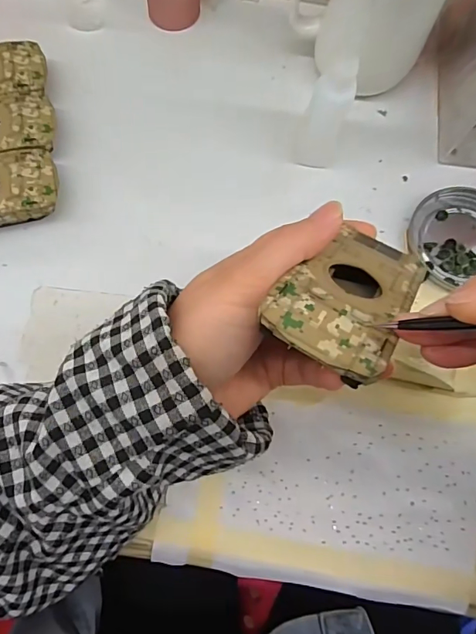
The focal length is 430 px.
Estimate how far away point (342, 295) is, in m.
0.177
